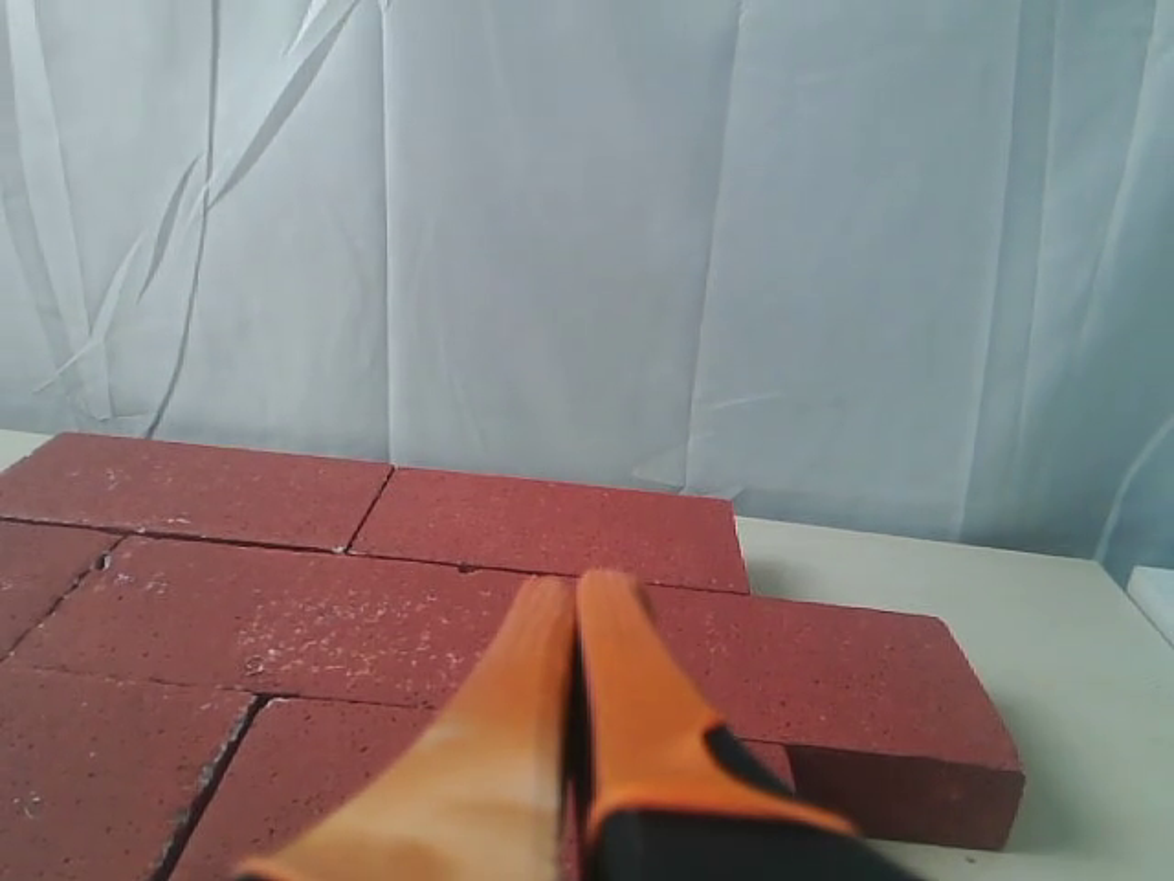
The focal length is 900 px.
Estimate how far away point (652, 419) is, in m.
0.73
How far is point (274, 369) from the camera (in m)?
0.74
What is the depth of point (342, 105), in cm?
66.6
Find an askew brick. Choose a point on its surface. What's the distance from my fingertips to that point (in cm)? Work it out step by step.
Where the fingertips would meet: pixel (581, 642), depth: about 12.0 cm
Askew brick: pixel (520, 524), depth: about 57.4 cm
Forward = object depth - fingertip depth = 57.4 - 12.0 = 45.4 cm
Right of the fingertips: about -4.1 cm
Down from the fingertips: about 4.6 cm
Straight-line distance = sqrt(forward^2 + right^2 + down^2) = sqrt(45.4^2 + (-4.1)^2 + 4.6^2) = 45.8 cm
